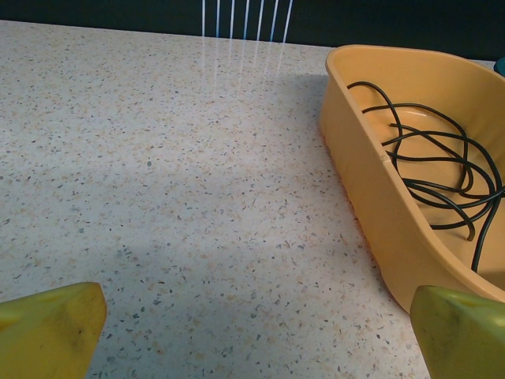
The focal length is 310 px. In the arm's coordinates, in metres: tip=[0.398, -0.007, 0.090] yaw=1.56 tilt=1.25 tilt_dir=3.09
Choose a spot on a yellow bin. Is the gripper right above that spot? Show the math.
Yellow bin: at (416, 256)
Spot straight below the gripper: (235, 370)
Gap right in the image ≈ 0.083 m
Gap up in the image ≈ 0.041 m
Image right, in the arm's axes = (cos(yaw), sin(yaw)) = (cos(1.56), sin(1.56)) = (0.011, 1.000)
Image up, in the arm's axes = (-sin(yaw), cos(yaw)) = (-1.000, 0.011)
Move = gap right × image right + gap up × image up = 0.083 × (0.011, 1.000) + 0.041 × (-1.000, 0.011) = (-0.040, 0.083) m
Target = tip + move = (0.398, -0.007) + (-0.040, 0.083) = (0.358, 0.076) m
Length of the move = √((-0.040)² + 0.083²) = 0.092 m
Lined up (within 0.02 m)? 0.092 ≥ 0.02, so no
